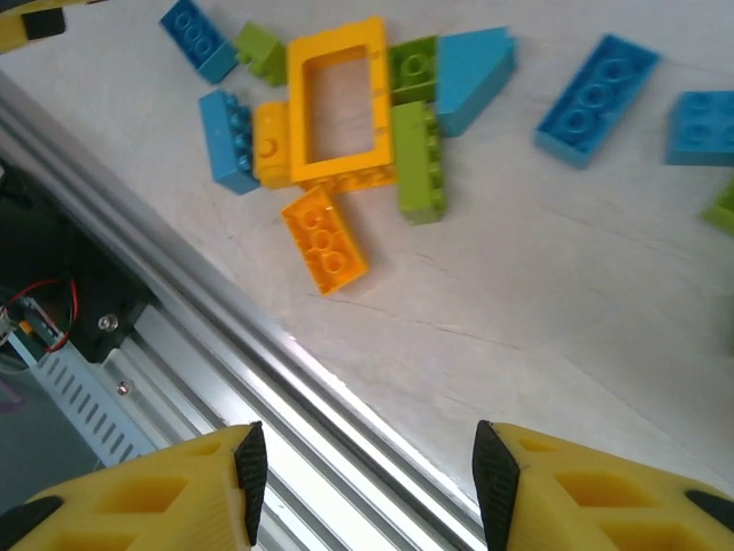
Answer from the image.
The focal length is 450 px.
If a divider is placed between the long lime brick seen at (419,160) and the metal rail seen at (231,344), on which side of it in the image does the long lime brick seen at (419,160) end up, right or left?
right
Is it accurate to tell a viewer of this photo that the blue wedge seen at (470,74) sits on the left side of the metal rail seen at (231,344)?
no
Which horizontal direction in the camera image points from the blue wedge seen at (470,74) toward the yellow brick seen at (272,144): left or right?
left
If the photo is rotated 180 degrees, on which side of the long lime brick seen at (419,160) does the yellow brick seen at (272,144) appear, left or right?
right
